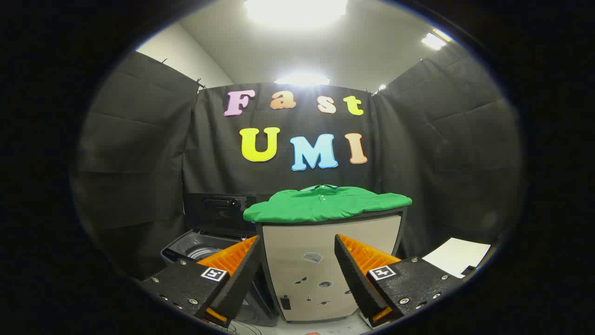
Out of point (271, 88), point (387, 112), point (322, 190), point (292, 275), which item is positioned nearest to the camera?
point (292, 275)

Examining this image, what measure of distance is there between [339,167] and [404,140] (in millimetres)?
583

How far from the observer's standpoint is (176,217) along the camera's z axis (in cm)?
75.8

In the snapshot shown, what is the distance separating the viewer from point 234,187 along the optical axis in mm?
1048

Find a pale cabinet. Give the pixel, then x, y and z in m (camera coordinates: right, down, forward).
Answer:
[325, 260], at (0.059, 0.249, 0.318)

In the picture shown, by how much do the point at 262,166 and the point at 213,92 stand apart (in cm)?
102.8

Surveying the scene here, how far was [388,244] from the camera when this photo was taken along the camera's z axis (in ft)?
1.033

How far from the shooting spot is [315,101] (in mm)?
1273

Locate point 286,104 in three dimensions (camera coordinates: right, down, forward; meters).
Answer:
(-0.142, -0.714, 1.241)

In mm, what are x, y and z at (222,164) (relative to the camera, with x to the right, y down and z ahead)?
(-598, -75, 1045)

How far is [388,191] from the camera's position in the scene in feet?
3.495

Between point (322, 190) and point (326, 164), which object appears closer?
point (322, 190)

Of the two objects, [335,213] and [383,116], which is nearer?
[335,213]

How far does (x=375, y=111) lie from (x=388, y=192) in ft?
2.929

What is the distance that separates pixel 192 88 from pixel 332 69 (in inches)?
99.70

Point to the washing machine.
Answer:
(204, 249)

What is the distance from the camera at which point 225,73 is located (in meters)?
2.076

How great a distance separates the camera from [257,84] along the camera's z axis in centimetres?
123.2

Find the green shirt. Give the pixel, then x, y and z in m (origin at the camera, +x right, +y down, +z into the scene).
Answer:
(325,204), at (0.063, 0.093, 0.397)

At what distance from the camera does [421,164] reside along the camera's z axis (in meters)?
0.801
